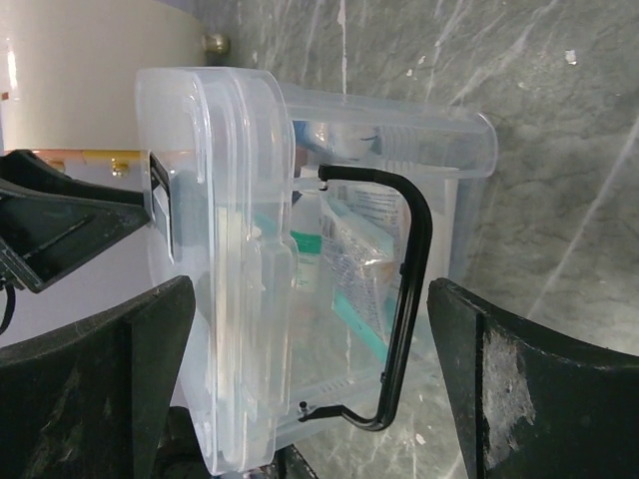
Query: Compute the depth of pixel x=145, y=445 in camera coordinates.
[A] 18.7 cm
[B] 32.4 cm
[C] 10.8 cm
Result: C
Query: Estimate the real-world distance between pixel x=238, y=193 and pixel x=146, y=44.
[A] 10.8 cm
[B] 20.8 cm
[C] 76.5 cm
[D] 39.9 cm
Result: D
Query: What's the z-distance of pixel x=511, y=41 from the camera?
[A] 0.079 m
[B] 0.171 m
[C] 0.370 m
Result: B
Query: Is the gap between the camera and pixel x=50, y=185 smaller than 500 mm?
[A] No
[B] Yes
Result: B
